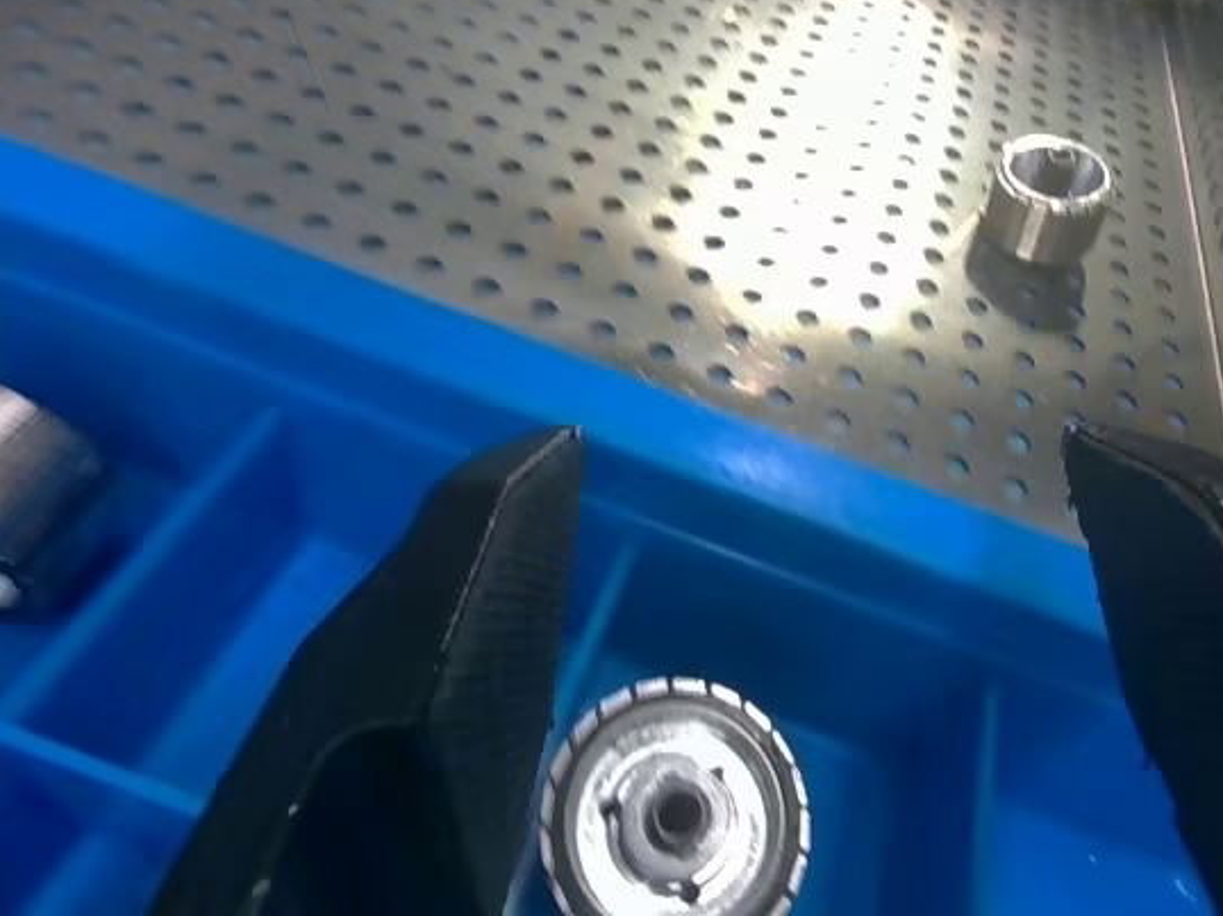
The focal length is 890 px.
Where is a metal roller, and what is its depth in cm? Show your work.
Location: (1051, 189)
Opposite edges: (992, 184), (1103, 216)
Span in the image = √((1103 - 992)² + (216 - 184)²) = 116 px
Real span ≈ 3.6 cm
Depth = focal length · real span / span in the image = 890 · 3.6 / 116 = 27.6 cm
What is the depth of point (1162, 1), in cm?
46.6
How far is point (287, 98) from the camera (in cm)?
24.0
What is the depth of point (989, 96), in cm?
34.9
